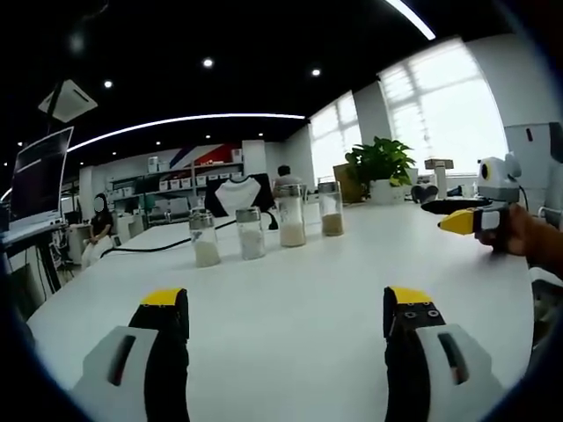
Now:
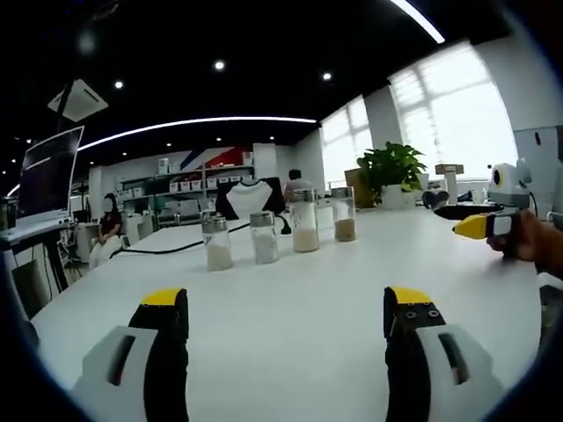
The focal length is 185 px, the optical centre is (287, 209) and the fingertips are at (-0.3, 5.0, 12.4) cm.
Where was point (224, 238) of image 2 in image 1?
[211, 235]
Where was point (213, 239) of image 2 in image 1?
[200, 236]
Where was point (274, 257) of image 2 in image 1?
[261, 252]
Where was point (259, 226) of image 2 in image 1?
[245, 222]
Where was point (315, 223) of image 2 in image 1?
[301, 218]
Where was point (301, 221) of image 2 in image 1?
[287, 217]
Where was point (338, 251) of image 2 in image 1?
[325, 245]
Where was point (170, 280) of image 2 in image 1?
[160, 277]
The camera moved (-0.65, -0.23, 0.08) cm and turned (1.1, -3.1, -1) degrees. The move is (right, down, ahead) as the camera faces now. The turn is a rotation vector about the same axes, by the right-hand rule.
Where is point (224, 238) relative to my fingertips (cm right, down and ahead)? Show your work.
Match in image 1: (211, 235)
Lens distortion: small
Without the rotation = (211, 235) rotated by (-1.1, 3.1, 1) degrees = (222, 237)
Parallax in x = 222 - 224 = -2 px, too small to triangulate
Depth ≈ 28.3 cm
Right of the camera ≈ -10.1 cm
Down from the camera ≈ 4.6 cm
From the fingertips = (right, down, depth) - fingertips = (-10.1, 4.6, 28.3) - (-0.3, 5.0, 12.4) = (-9.8, -0.4, 15.9) cm
Between the fingers? no
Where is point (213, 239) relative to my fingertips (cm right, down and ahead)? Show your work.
Match in image 1: (200, 236)
Lens distortion: small
Without the rotation = (200, 236) rotated by (-1.1, 3.1, 1) degrees = (211, 238)
Parallax in x = 211 - 213 = -2 px, too small to triangulate
Depth ≈ 27.5 cm
Right of the camera ≈ -11.7 cm
Down from the camera ≈ 4.7 cm
From the fingertips = (right, down, depth) - fingertips = (-11.7, 4.7, 27.5) - (-0.3, 5.0, 12.4) = (-11.4, -0.3, 15.1) cm
Between the fingers? no
